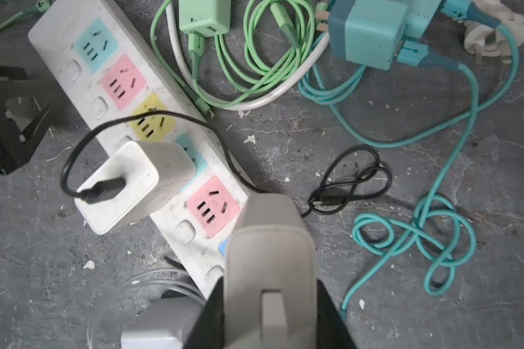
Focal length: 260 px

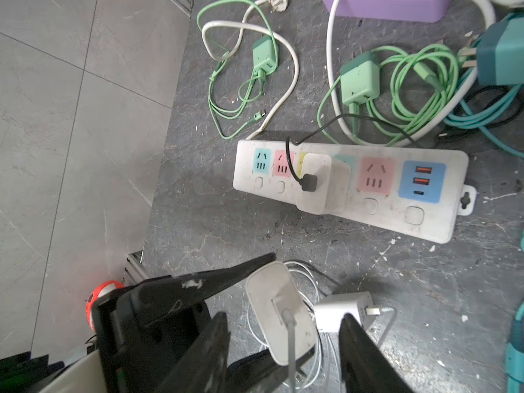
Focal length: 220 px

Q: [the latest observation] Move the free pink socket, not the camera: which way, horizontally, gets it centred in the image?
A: Left
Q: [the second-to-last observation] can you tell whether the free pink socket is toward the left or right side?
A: Left
